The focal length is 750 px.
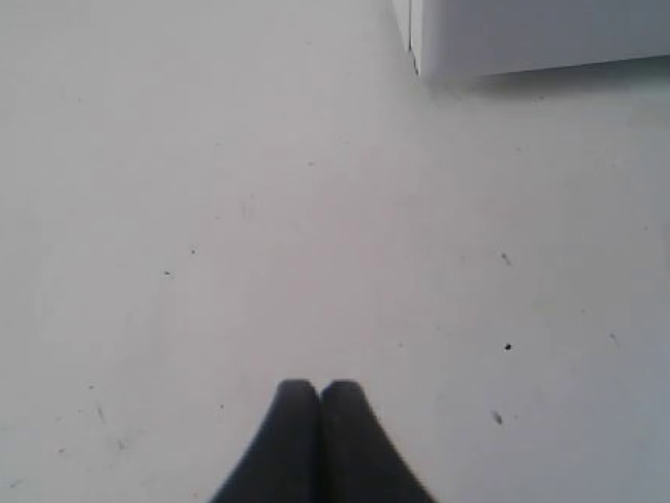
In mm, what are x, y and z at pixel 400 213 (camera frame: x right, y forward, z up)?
(32, 364, 18)

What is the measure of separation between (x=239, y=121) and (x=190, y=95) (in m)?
0.042

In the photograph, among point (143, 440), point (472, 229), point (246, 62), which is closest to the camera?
point (143, 440)

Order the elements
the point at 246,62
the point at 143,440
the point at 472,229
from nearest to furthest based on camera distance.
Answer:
the point at 143,440 < the point at 472,229 < the point at 246,62

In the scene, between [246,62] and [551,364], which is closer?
[551,364]

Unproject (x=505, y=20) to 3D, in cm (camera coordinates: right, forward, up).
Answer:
(8.8, 39.5, 12.0)

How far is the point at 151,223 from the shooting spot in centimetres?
36.6

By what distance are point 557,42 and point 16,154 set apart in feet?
0.984

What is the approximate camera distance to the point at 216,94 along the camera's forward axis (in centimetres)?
44.3

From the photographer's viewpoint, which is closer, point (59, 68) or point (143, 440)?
point (143, 440)

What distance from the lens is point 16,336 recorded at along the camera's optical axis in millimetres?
316

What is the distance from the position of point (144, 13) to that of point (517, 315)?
34.3 centimetres

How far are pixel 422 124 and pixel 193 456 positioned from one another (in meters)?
0.226

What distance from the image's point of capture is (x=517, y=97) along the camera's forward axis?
0.427 m

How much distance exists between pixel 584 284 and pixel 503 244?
0.129ft

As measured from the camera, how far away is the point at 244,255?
13.72 inches

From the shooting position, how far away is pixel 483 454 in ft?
0.875

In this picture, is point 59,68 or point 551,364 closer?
point 551,364

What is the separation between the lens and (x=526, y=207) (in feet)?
1.191

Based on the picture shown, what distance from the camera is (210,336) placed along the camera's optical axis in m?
0.313

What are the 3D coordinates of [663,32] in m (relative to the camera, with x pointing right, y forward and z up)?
(0.177, 0.416, 0.118)

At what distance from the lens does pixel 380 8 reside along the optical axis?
50.4 centimetres

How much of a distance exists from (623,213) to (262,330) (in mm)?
176
